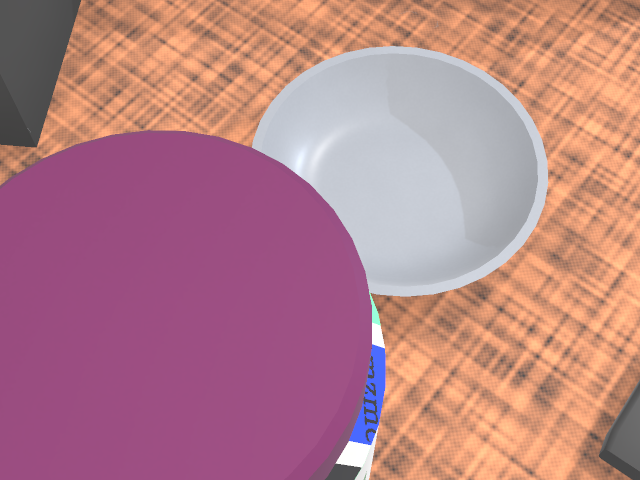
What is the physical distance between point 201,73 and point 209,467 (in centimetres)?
20.3

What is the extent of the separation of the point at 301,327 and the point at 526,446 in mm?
131

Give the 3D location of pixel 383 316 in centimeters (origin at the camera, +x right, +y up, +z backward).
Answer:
(1.9, -2.2, -26.3)

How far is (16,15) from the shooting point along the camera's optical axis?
0.871 feet

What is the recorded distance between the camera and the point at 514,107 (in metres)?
0.276

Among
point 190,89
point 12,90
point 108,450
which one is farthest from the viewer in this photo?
point 190,89

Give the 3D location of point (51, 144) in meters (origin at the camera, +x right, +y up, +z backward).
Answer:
(-0.087, 0.031, -0.292)

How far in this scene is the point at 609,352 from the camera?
25.7cm

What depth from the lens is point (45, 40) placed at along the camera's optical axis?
0.951ft

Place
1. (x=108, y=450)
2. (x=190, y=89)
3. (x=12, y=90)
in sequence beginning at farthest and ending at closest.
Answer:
1. (x=190, y=89)
2. (x=12, y=90)
3. (x=108, y=450)

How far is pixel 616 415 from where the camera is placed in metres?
0.248

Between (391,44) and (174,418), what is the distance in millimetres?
210

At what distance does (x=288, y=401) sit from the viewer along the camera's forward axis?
0.424 feet

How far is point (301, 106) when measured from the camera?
28.3 centimetres

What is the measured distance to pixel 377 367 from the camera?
0.496 feet

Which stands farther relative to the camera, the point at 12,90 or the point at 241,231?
the point at 12,90

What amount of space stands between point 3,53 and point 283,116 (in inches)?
3.29

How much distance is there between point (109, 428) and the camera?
5.02 inches

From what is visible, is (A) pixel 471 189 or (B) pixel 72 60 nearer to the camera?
(A) pixel 471 189

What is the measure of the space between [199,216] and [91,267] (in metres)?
0.019

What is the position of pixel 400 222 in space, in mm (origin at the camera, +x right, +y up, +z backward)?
(24, 5, -273)

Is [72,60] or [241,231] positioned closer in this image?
[241,231]

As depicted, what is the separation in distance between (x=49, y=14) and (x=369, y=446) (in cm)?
20.4
